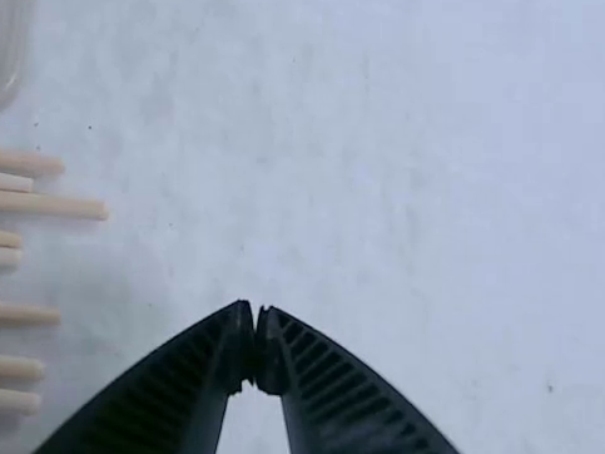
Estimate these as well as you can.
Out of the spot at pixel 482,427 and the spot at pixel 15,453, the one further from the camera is the spot at pixel 482,427.
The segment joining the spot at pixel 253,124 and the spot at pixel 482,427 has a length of 13 centimetres.
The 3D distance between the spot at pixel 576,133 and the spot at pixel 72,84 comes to 21 centimetres.
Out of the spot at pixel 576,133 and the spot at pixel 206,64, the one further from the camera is the spot at pixel 576,133.
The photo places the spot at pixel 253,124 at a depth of 20 centimetres.
